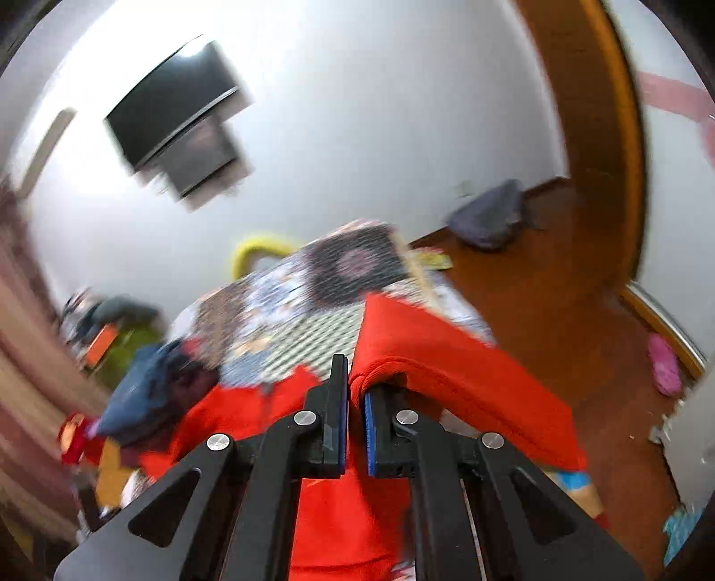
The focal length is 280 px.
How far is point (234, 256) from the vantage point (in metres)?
1.470

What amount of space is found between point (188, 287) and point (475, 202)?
1736 mm

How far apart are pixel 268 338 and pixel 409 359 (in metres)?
0.551

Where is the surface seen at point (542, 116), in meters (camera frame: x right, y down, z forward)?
(1.249, -1.160, 1.158)

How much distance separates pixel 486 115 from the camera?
117.0 centimetres

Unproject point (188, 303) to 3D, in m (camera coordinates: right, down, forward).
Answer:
(-1.047, 0.046, 1.582)

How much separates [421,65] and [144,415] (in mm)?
1692

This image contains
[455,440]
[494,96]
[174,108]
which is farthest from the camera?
[494,96]

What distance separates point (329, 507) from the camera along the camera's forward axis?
24.8 centimetres

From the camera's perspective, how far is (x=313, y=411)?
0.259 ft

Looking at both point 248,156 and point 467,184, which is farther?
point 467,184

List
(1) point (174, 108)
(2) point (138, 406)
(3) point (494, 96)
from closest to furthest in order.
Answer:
(2) point (138, 406)
(1) point (174, 108)
(3) point (494, 96)

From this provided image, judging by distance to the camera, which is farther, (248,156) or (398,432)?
(248,156)

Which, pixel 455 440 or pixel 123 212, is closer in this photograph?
pixel 455 440

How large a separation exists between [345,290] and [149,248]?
1.408 meters

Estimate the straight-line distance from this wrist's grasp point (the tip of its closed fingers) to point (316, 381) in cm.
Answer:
32.2

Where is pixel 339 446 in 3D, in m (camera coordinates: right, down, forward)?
(-0.003, 0.042, 0.069)

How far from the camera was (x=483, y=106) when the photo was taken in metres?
1.138

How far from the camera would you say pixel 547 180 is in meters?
1.422

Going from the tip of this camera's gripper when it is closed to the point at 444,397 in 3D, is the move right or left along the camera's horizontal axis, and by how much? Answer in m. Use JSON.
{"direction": "right", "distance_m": 0.034}

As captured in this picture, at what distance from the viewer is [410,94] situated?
1095 millimetres

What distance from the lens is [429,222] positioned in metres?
1.526

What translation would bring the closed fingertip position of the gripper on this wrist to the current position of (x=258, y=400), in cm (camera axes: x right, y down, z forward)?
(-16.5, 15.1, 32.3)

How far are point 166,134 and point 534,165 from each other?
2.155 m

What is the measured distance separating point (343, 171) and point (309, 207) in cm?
26.0

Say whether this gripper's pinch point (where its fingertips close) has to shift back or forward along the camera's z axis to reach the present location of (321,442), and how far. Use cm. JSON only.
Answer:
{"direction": "back", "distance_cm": 5.8}

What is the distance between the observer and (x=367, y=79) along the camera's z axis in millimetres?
1034
